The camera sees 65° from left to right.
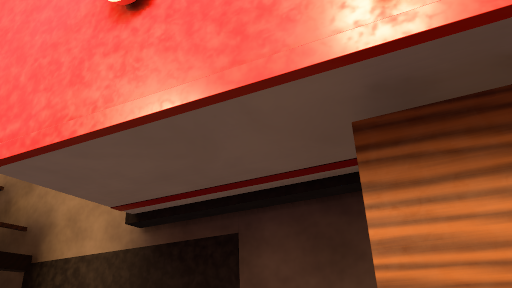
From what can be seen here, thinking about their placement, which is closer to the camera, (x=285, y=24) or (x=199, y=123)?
(x=285, y=24)

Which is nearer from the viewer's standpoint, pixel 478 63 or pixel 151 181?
pixel 478 63

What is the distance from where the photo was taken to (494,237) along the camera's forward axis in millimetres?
856

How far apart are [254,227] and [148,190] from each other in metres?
0.560

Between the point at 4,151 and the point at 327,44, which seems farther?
the point at 4,151

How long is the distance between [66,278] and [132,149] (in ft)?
4.862

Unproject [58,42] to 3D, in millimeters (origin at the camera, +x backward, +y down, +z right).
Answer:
(-1380, -346, -673)

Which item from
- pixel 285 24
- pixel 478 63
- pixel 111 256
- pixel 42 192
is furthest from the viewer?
pixel 42 192

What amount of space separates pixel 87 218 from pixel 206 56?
6.407 feet

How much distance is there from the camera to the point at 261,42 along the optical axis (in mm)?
976

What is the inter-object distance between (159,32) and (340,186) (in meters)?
1.052

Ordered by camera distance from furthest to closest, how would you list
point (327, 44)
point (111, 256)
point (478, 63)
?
point (111, 256) > point (478, 63) > point (327, 44)

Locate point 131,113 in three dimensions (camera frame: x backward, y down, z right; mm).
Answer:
(-1060, -80, -326)

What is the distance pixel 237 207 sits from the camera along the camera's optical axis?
2052mm

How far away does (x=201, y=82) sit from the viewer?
0.988 metres

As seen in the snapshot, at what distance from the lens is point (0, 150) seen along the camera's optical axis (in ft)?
4.151

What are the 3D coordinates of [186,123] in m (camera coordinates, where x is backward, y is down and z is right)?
(-1.299, -0.066, -0.223)

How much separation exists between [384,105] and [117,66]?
0.812 metres

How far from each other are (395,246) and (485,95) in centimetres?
42.0

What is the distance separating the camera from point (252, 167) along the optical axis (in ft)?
5.525

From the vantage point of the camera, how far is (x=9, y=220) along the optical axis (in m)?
2.932

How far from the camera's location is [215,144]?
1.457 metres

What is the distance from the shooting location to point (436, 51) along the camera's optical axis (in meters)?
1.005
